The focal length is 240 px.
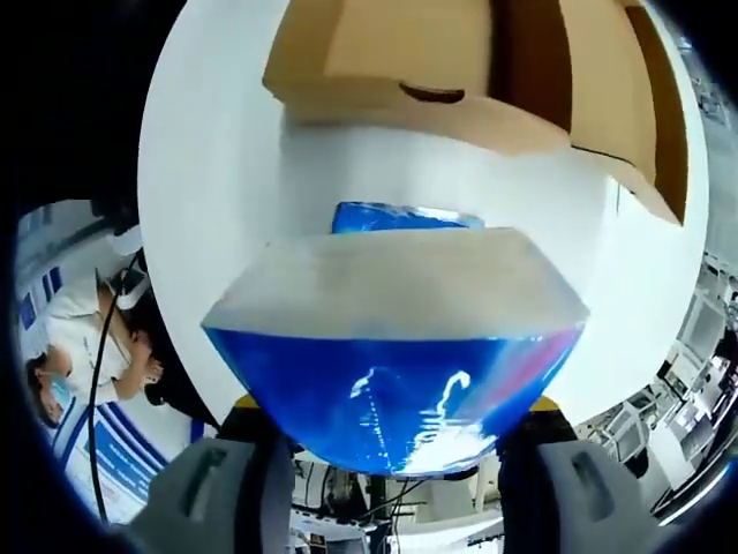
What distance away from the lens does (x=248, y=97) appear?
0.471 ft

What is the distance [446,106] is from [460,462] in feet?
0.52

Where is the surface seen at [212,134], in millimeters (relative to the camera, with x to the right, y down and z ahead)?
(-161, -138, 154)

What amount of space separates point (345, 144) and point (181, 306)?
10.62 inches

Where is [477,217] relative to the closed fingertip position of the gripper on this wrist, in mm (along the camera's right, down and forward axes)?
(68, -109, 63)

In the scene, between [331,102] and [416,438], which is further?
[331,102]

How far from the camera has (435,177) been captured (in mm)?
179

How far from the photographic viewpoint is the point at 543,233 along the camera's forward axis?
7.72 inches

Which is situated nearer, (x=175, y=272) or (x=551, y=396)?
(x=175, y=272)

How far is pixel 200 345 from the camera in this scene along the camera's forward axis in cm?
24.9

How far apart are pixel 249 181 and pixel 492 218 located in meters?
0.21

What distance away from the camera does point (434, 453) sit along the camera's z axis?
67 millimetres

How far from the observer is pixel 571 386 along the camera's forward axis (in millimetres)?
290

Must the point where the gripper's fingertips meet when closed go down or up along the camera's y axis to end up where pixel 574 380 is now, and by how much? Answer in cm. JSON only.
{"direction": "down", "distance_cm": 10.8}

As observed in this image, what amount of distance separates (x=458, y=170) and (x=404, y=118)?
66 millimetres

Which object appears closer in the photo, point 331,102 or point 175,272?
point 331,102

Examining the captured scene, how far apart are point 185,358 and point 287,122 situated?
0.35 metres

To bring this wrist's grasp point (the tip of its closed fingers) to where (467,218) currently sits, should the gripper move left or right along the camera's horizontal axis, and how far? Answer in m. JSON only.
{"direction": "right", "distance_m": 0.056}

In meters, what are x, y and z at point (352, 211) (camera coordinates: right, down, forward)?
(-0.020, -0.043, 0.147)

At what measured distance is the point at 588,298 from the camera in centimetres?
22.5

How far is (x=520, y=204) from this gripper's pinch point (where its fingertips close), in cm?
17.6

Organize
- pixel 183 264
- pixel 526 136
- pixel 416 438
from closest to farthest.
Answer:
pixel 416 438 → pixel 526 136 → pixel 183 264

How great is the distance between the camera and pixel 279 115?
155mm

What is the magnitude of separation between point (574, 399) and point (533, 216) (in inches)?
14.81

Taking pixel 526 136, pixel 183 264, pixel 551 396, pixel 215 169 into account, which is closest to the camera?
pixel 526 136

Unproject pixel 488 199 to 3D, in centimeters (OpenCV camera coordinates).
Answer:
(8.8, -7.0, 18.5)

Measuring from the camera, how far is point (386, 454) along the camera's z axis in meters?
0.07
